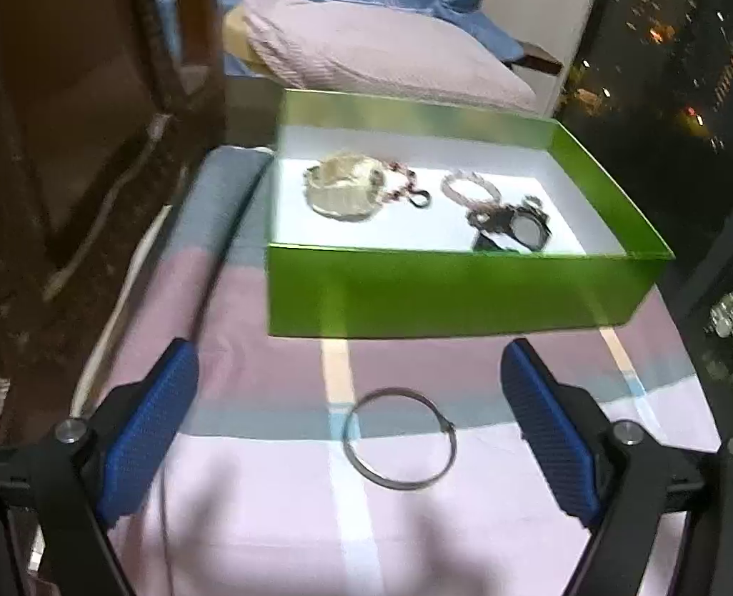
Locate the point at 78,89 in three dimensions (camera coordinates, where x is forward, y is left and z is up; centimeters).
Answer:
(13.4, 11.7, 7.9)

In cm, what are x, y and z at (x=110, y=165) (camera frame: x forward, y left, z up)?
(17.0, 11.8, 5.7)

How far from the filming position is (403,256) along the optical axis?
0.218m

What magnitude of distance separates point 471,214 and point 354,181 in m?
0.113

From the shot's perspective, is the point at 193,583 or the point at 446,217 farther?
the point at 446,217

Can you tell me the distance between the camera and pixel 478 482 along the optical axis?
215 millimetres

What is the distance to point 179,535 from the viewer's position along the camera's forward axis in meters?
0.168

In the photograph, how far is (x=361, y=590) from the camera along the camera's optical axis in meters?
0.168

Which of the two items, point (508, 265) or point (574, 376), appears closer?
point (508, 265)

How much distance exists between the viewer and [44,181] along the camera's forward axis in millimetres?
122

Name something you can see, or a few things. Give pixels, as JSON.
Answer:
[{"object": "thin metal ring", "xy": [399, 436]}]

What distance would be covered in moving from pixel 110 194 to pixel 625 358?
345mm

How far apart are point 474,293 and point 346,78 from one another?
280mm

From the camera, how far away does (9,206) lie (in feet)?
0.336

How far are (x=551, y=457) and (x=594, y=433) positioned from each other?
1.1 cm

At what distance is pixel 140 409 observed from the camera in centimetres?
8.3

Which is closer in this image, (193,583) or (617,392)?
(193,583)

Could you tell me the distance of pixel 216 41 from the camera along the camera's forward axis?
0.942 ft
